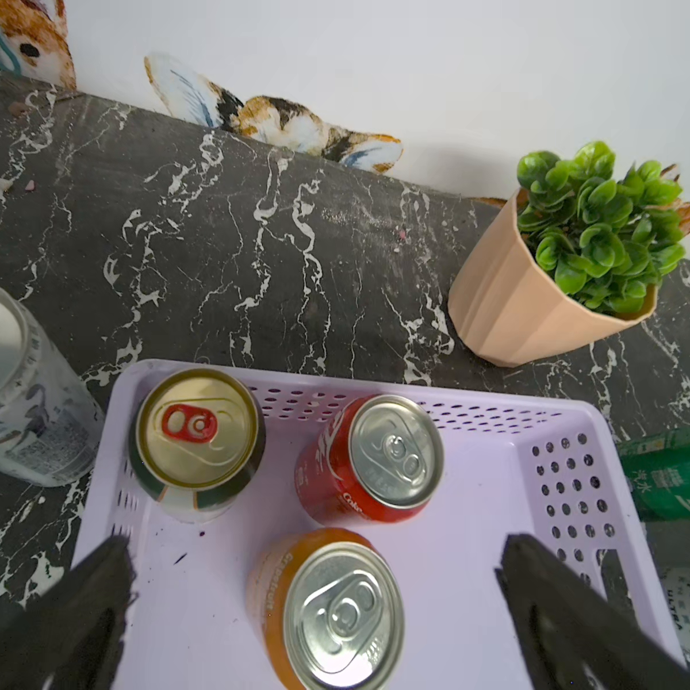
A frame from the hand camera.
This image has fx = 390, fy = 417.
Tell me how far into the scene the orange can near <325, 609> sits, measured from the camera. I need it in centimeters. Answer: 16.5 centimeters
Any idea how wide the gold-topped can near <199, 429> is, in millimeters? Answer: 60 millimeters
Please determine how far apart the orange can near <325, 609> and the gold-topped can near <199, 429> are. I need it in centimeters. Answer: 9.2 centimeters
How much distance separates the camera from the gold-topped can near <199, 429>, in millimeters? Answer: 180 millimeters
